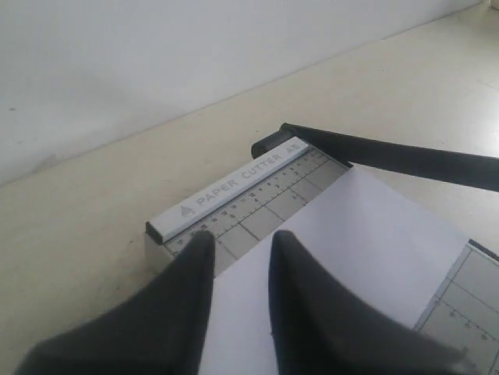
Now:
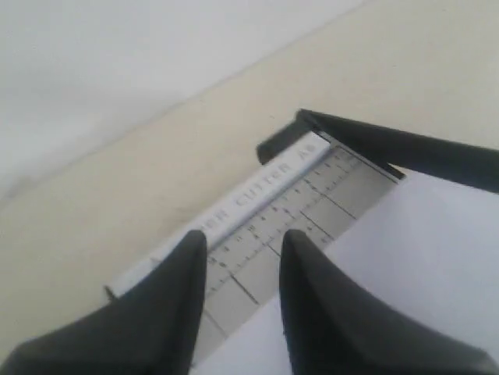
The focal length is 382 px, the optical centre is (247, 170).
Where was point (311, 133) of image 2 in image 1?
[295, 137]
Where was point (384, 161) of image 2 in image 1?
[345, 159]
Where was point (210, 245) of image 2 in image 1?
[222, 200]
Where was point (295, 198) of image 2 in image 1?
[283, 178]
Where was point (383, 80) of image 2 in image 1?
[341, 115]
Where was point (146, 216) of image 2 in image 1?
[159, 190]
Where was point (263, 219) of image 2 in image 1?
[260, 189]
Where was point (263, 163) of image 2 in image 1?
[254, 157]
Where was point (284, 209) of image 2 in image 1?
[275, 184]
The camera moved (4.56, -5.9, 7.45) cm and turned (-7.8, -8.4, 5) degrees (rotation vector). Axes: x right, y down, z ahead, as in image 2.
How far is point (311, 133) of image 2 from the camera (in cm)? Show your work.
In image 1: (295, 137)
Lens distortion: small
With the camera's turn undone = (295, 137) rotated by (7.8, 8.4, -5) degrees = (350, 75)
Shift in y = 75 - 133 = -58 px
Pixels from centre = 75 - 170 = -95 px
Depth = (focal length · move down - pixels from centre · move ahead) / shift = (382 · (-5.9) - (-95) · 7.45) / (-58) = (-2253.8 - (-707.75)) / (-58) = -1546.05 / (-58) = 26.7 cm
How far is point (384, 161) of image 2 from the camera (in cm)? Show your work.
In image 1: (345, 159)
Lens distortion: small
With the camera's turn undone = (345, 159) rotated by (7.8, 8.4, -5) degrees = (406, 93)
Shift in y = 93 - 161 = -68 px
Pixels from centre = 93 - 170 = -77 px
Depth = (focal length · move down - pixels from centre · move ahead) / shift = (382 · (-5.9) - (-77) · 7.45) / (-68) = (-2253.8 - (-573.65)) / (-68) = -1680.15 / (-68) = 24.7 cm
